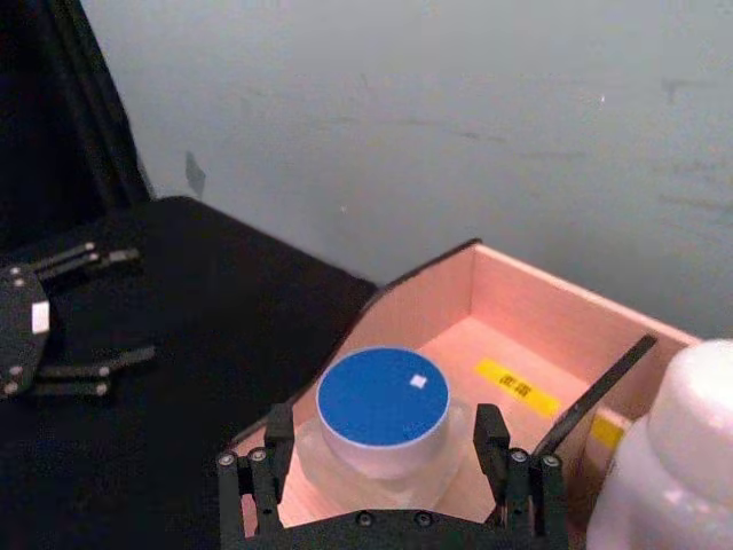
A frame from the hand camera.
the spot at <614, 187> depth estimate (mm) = 271
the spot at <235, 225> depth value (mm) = 638
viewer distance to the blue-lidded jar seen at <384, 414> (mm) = 149
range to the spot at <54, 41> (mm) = 687
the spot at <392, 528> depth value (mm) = 102
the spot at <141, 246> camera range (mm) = 605
